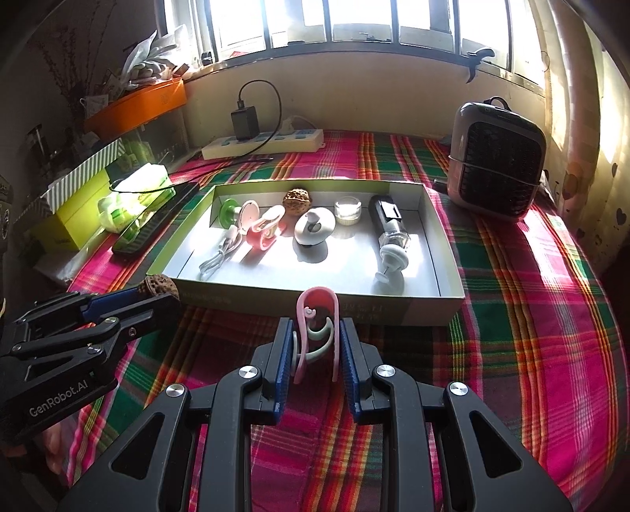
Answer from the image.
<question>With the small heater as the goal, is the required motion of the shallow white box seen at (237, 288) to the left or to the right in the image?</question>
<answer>right</answer>
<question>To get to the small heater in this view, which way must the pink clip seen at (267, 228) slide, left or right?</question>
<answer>right</answer>
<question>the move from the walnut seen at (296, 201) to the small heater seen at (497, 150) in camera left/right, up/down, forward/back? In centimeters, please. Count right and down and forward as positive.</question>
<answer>[20.9, -5.6, -6.2]</answer>
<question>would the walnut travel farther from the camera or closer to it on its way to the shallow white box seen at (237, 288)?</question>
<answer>closer</answer>
